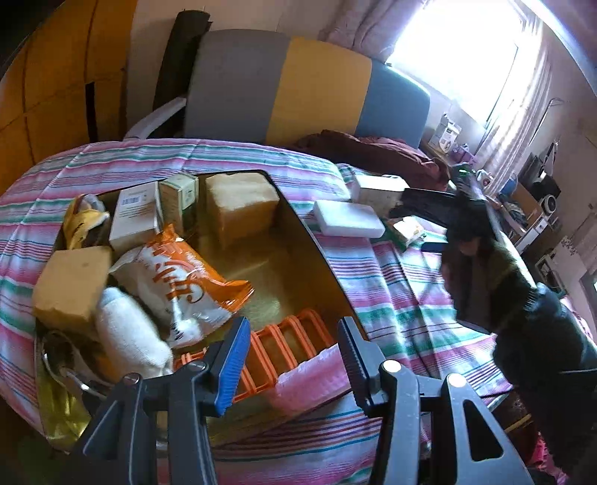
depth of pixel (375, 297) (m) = 0.254
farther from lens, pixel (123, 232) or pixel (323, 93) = pixel (323, 93)
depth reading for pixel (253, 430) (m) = 0.134
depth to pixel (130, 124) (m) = 0.920
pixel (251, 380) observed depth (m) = 0.146
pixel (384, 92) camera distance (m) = 0.769
